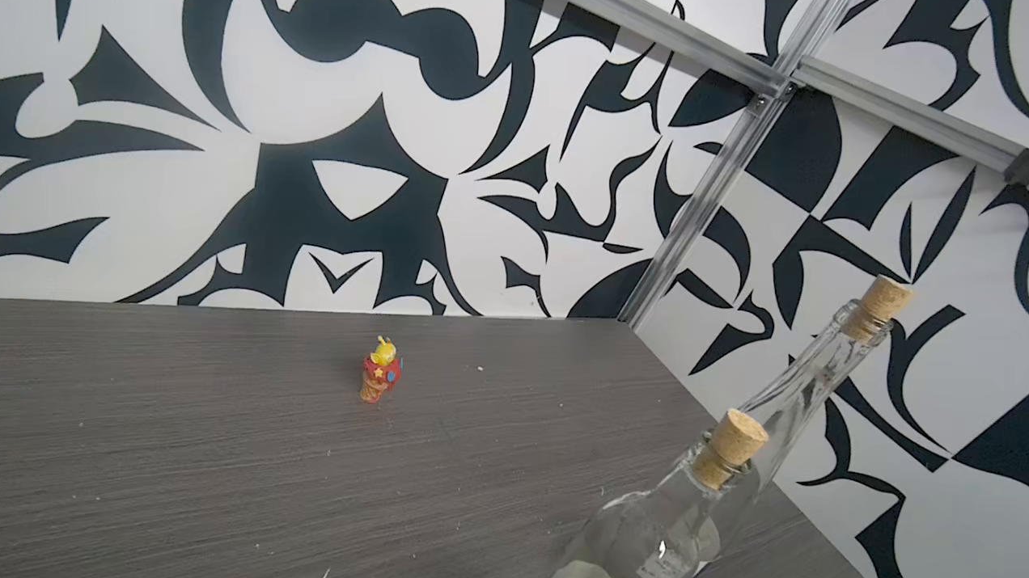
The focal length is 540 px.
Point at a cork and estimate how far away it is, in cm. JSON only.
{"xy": [738, 436], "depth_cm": 26.7}
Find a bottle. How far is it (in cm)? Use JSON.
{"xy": [653, 534], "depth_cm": 30.0}
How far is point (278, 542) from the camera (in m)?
0.435
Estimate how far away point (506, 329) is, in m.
0.822
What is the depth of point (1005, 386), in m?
0.629
